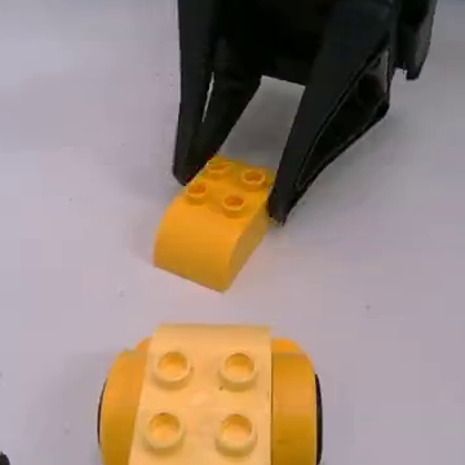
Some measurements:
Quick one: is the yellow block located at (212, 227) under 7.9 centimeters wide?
yes

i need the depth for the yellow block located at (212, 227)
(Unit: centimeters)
18.6

